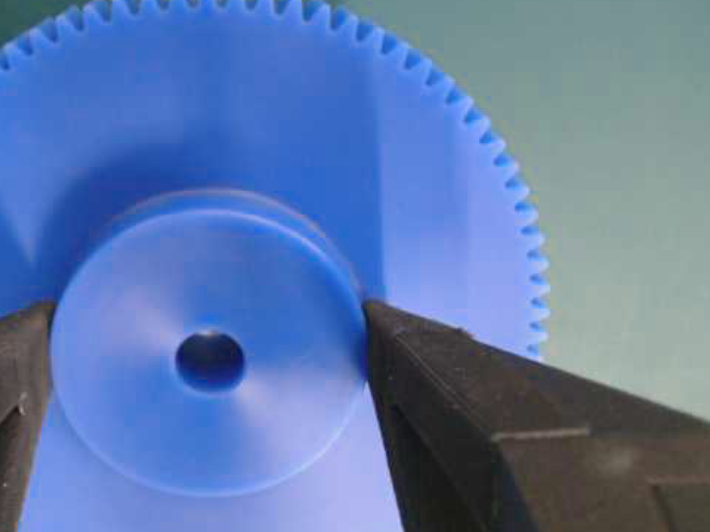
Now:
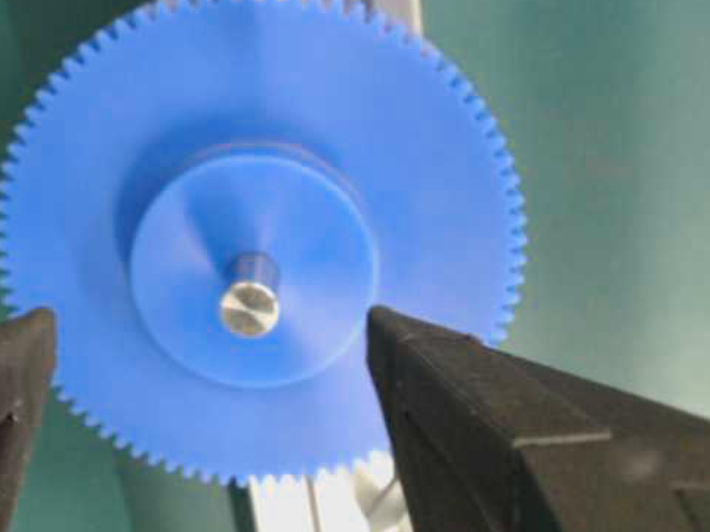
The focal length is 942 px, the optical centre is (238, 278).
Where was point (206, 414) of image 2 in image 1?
out of view
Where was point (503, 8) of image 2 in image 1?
out of view
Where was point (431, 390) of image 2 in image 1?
on the gripper
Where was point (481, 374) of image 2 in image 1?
on the gripper
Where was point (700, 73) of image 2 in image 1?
out of view
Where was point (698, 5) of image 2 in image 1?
out of view
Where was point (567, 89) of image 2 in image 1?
out of view
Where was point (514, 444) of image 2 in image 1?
on the gripper
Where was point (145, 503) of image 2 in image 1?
out of view
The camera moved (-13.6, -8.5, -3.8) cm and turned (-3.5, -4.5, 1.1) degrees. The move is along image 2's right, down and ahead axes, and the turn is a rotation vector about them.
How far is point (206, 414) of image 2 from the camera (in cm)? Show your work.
In image 1: out of view, so can't triangulate
Depth by eye ≈ 23.9 cm
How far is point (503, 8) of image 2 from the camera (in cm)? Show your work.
In image 1: out of view, so can't triangulate
Depth by eye ≈ 24.8 cm
